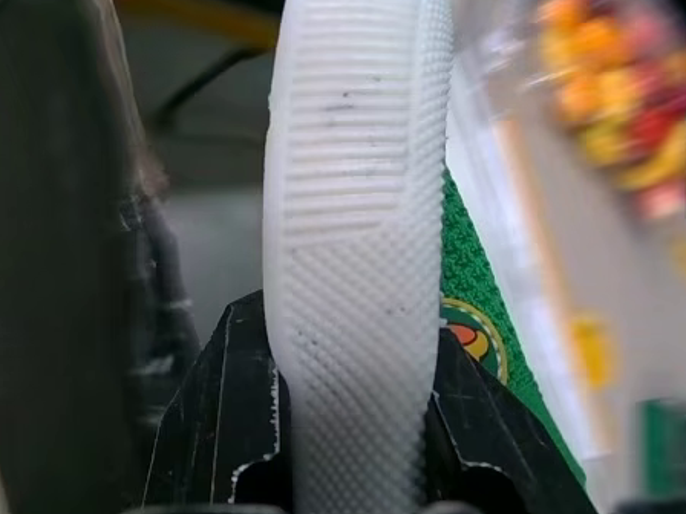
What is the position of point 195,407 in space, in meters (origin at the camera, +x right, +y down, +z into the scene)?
(-0.016, 0.016, 0.062)

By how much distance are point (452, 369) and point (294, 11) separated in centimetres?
4.6

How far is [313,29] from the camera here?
0.072m

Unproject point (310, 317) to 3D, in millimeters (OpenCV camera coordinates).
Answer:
(-4, 7, 65)

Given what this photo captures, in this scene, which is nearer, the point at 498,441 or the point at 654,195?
the point at 498,441

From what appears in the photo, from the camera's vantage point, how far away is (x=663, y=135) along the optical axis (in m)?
0.491

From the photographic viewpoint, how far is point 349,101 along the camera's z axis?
70 mm

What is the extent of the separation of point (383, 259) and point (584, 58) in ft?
1.490

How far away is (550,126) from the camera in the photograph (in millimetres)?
445

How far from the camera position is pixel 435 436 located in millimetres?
64

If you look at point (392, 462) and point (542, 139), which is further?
point (542, 139)

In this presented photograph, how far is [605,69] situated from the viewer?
0.475 metres

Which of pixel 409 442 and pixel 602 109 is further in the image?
pixel 602 109

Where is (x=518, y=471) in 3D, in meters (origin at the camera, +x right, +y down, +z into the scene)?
(0.017, 0.021, 0.060)

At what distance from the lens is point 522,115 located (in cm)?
42.3

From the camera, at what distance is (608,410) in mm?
383

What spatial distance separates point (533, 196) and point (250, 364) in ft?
1.244

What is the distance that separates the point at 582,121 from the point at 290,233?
0.444 m

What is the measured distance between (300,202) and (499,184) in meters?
0.349

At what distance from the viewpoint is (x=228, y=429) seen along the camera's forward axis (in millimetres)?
59

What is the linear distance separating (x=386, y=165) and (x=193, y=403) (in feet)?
0.110
